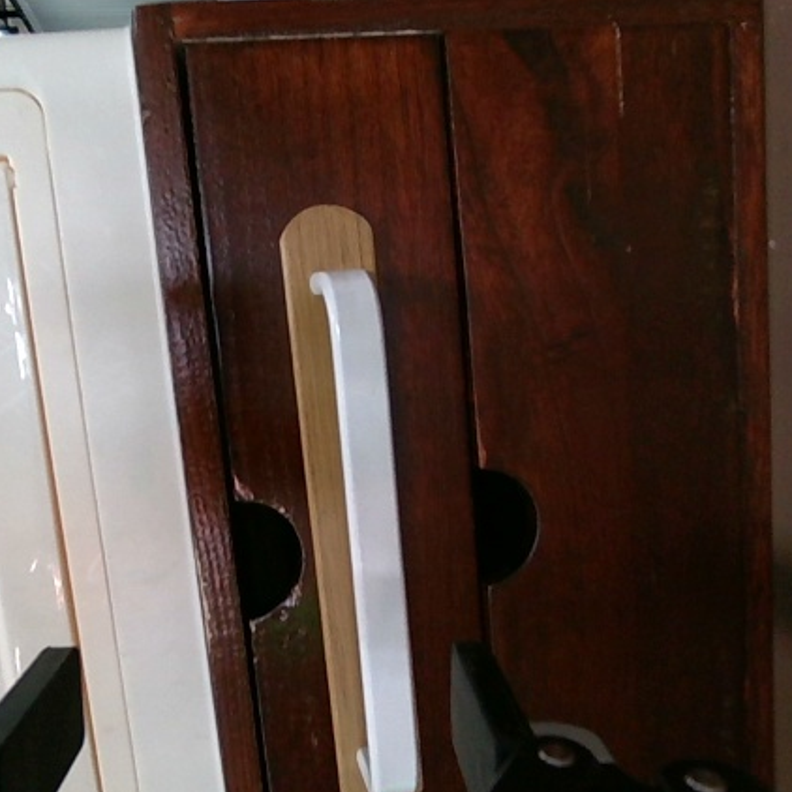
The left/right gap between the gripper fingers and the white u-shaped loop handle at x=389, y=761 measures 0.035 meters to the right.
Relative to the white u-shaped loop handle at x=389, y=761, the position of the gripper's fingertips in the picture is higher.
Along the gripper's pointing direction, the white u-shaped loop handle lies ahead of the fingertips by 0.044 meters.
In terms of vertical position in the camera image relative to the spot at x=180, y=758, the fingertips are further up.
